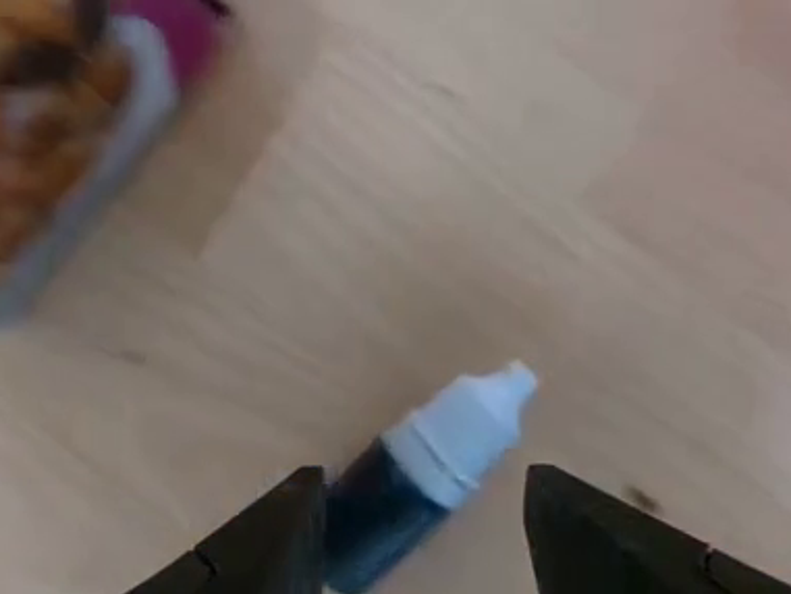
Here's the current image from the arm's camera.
The distance separating the small dark bottle at pixel column 405, row 482 from the fingertips is 0.8 cm.
